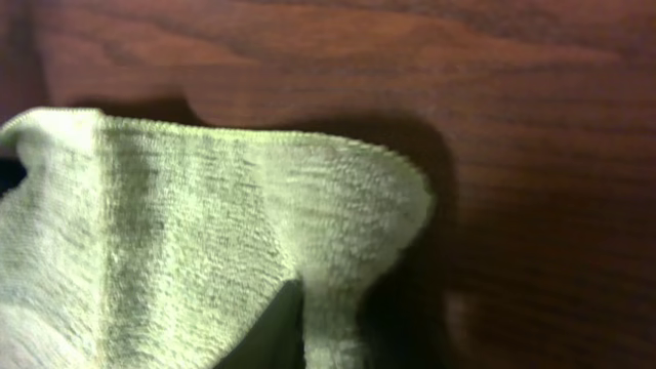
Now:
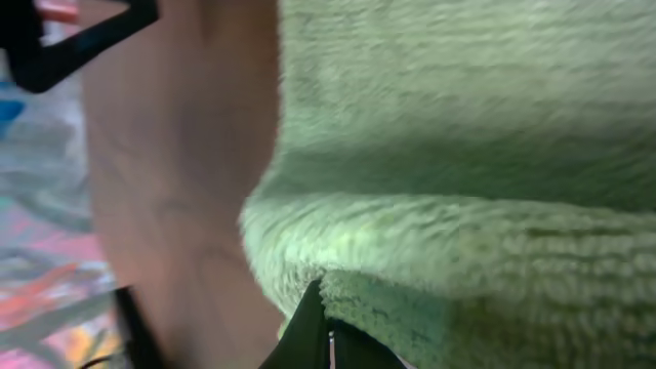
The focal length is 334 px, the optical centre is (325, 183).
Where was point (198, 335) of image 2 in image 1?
out of view
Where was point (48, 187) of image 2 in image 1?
out of view
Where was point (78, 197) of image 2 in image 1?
out of view
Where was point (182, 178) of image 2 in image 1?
out of view
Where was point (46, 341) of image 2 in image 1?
out of view
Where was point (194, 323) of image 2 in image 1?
out of view
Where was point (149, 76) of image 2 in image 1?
out of view
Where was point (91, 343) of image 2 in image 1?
out of view
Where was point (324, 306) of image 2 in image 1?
on the gripper
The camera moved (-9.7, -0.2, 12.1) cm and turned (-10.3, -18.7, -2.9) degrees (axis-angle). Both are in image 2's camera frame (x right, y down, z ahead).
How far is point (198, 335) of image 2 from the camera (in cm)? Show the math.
In image 1: out of view, so can't triangulate
Depth by eye ≈ 25.8 cm
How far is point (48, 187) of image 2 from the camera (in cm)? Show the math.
In image 1: out of view, so can't triangulate
Depth by eye ≈ 85.6 cm
